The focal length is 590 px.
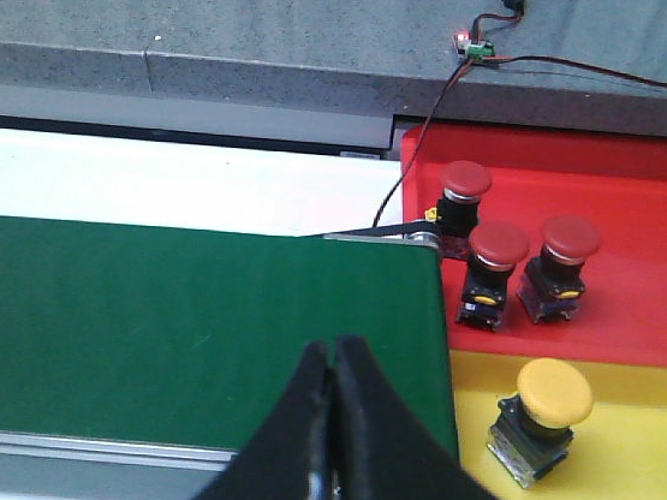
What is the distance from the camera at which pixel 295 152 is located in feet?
1.91

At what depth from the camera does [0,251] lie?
0.37 metres

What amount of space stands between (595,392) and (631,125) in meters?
0.25

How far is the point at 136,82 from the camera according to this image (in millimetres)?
519

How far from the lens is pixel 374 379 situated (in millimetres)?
95

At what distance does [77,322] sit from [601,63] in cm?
47.8

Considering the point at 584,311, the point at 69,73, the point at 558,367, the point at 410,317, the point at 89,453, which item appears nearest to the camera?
the point at 89,453

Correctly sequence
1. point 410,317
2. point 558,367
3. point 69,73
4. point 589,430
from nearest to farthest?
1. point 558,367
2. point 410,317
3. point 589,430
4. point 69,73

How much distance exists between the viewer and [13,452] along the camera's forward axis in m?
0.29

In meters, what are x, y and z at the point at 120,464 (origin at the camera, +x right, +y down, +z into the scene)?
(-0.105, 0.105, 0.298)

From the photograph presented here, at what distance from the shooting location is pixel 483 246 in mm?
382

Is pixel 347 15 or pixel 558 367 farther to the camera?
pixel 347 15

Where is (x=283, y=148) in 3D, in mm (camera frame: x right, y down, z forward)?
(-50, -100, 580)

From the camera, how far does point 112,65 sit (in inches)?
20.03

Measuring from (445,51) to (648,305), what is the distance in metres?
0.27

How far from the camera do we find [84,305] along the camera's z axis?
34.2 cm

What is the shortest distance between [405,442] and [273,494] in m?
0.02

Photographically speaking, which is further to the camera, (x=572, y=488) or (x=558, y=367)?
(x=572, y=488)

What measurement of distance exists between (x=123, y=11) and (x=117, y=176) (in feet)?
0.52

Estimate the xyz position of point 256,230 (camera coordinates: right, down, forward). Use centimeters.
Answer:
(-6.4, -1.7, 49.4)

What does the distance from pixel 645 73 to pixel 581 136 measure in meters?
0.07

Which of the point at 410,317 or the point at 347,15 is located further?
the point at 347,15

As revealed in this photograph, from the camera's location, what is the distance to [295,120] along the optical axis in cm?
55.6
